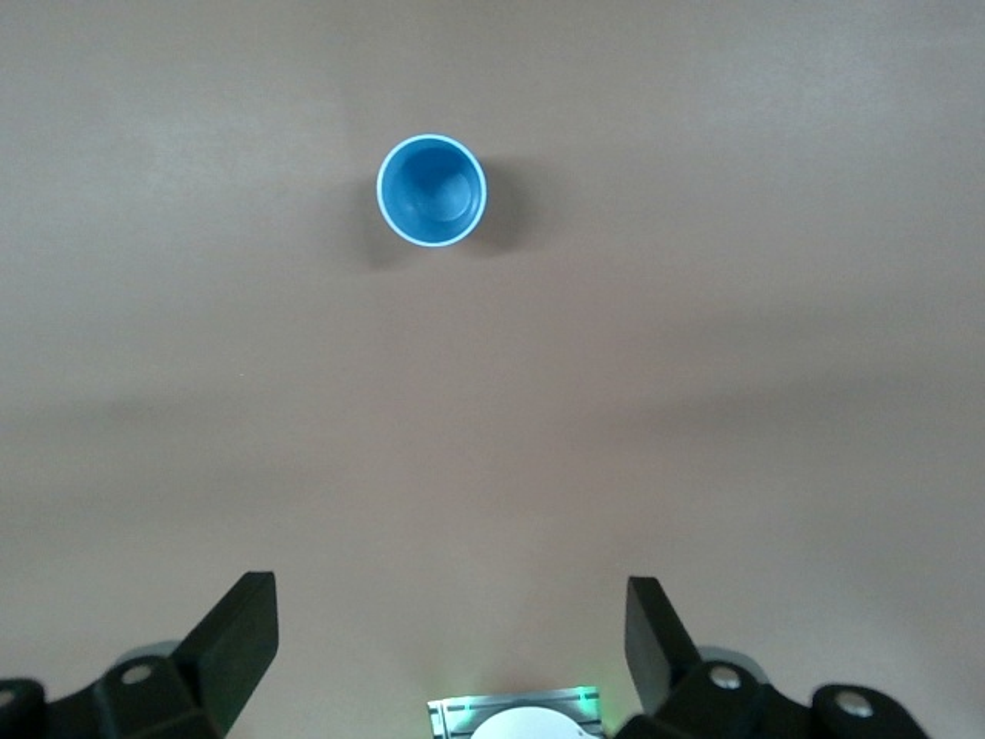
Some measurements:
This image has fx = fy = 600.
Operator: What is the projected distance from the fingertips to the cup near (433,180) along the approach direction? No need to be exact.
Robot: 38 centimeters
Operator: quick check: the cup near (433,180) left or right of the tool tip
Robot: Left
